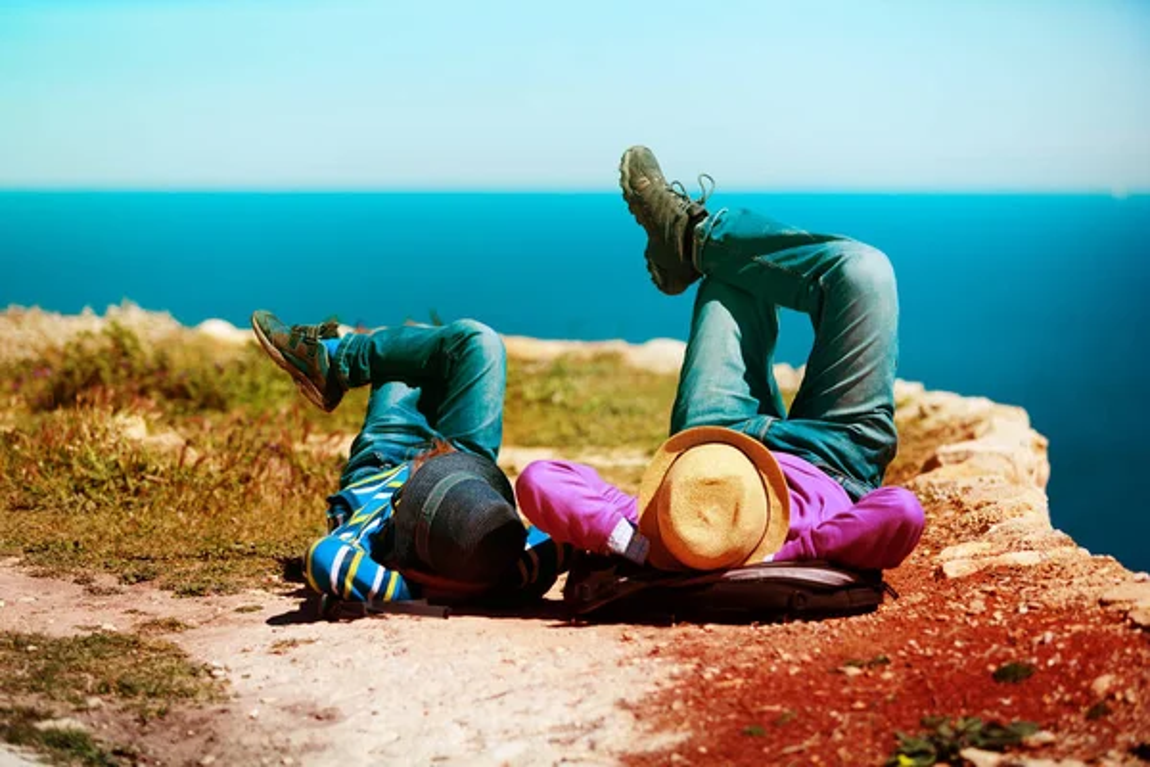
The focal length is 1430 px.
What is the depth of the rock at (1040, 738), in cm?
370.1
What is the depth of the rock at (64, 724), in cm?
444.5
